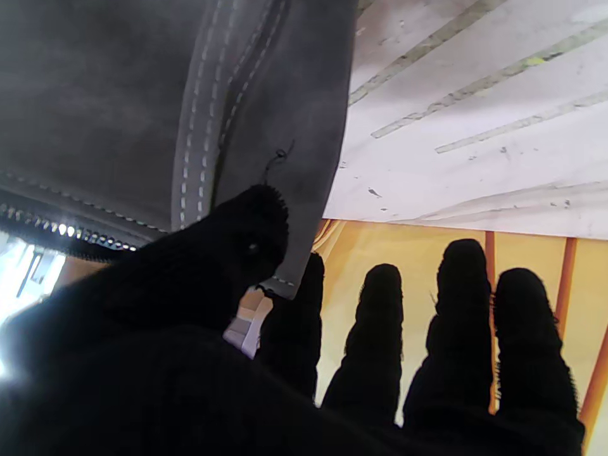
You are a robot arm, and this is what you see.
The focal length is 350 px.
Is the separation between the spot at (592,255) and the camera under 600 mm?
Yes.

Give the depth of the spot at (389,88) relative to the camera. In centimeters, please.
Depth: 23.3 cm.

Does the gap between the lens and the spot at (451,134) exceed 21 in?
No.

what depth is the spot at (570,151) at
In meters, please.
The depth is 0.235 m.

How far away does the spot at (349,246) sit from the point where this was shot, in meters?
I'd estimate 0.550 m.

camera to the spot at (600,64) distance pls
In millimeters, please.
161 mm, roughly.

